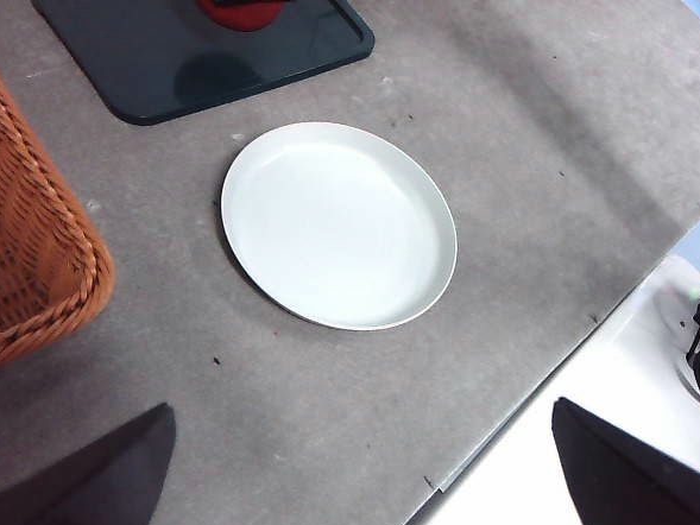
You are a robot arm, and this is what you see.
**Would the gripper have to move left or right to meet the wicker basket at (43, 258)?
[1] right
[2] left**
2

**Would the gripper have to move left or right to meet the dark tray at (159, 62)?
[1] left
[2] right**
1

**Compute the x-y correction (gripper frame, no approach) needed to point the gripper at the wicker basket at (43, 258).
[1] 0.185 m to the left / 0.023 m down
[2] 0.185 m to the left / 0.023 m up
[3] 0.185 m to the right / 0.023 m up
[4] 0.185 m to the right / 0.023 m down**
1

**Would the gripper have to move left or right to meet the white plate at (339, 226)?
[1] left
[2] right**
1

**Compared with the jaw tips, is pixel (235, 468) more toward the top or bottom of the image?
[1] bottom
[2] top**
1

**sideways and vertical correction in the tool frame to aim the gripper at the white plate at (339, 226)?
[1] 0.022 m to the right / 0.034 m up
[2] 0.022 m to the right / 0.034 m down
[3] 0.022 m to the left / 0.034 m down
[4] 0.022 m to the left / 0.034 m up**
3

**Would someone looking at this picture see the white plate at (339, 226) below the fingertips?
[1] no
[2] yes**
1

